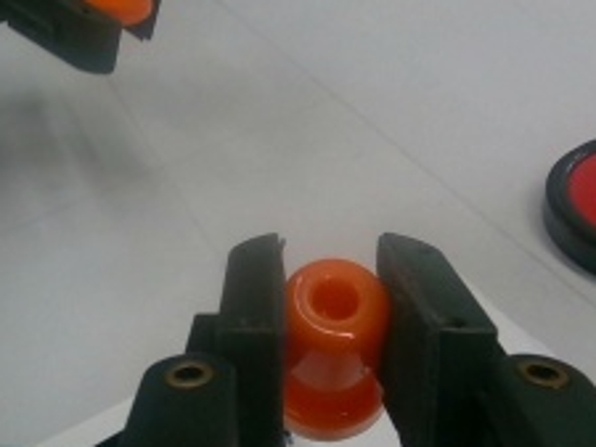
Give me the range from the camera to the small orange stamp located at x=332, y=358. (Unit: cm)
~8.2 centimeters.
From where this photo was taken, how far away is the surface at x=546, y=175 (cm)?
~22.6 centimeters.
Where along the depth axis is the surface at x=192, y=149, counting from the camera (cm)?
~27.4 centimeters.
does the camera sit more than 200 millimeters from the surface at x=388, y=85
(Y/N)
Y.
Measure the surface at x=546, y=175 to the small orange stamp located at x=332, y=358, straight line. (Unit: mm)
~175 millimeters.
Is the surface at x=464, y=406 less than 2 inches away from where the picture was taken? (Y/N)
N.
